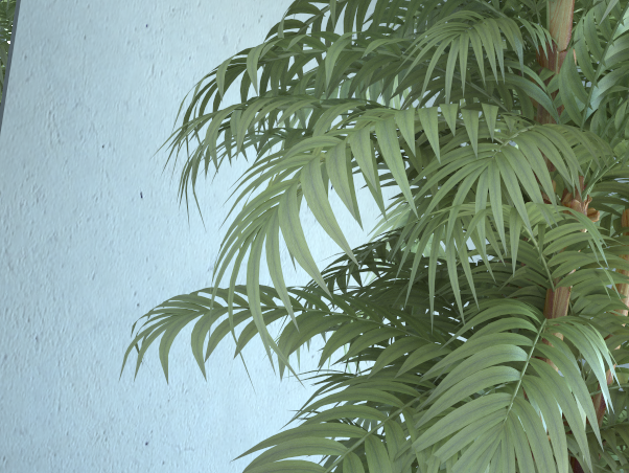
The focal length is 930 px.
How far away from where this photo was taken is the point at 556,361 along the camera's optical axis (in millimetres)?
809

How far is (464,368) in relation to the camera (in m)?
0.80

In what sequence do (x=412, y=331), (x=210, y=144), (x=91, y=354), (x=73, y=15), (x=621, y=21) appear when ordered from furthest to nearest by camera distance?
(x=91, y=354), (x=73, y=15), (x=412, y=331), (x=210, y=144), (x=621, y=21)

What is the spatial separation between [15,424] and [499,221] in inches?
53.7

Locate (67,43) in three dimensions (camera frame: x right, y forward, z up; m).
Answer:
(-0.47, 1.78, 0.37)

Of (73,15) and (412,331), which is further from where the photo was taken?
(73,15)

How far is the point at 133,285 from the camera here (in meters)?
1.92

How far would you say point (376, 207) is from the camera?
2.21 meters

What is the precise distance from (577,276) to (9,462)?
1290 millimetres

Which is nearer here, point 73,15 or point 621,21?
point 621,21

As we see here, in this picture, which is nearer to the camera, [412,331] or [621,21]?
[621,21]

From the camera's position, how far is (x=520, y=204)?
734mm

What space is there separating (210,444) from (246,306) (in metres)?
1.20

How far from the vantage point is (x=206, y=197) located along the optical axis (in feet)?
6.48

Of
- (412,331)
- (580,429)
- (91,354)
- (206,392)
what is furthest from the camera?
(206,392)

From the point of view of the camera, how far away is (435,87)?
40.5 inches

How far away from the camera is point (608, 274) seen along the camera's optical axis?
85 centimetres

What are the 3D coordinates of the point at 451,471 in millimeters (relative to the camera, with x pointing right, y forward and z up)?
(112, 762, -190)

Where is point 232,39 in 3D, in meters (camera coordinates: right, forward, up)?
(-0.17, 1.95, 0.42)

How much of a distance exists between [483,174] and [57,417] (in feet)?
4.42

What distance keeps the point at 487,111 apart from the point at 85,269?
122cm

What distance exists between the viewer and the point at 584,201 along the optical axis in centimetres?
96

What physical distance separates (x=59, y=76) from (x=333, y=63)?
1.00 metres
